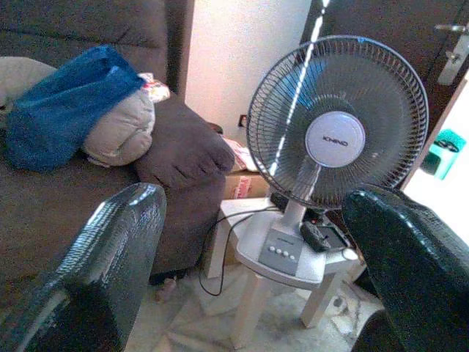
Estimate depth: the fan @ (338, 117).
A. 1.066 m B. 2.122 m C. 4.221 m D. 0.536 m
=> D. 0.536 m
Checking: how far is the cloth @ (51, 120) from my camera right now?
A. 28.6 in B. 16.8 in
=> A. 28.6 in
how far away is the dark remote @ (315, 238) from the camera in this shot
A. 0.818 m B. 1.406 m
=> A. 0.818 m
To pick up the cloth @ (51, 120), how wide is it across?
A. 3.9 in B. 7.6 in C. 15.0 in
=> B. 7.6 in
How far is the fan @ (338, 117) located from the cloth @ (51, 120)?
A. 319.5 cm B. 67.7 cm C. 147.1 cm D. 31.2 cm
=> B. 67.7 cm
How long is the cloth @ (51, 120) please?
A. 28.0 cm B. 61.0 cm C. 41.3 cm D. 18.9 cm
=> C. 41.3 cm
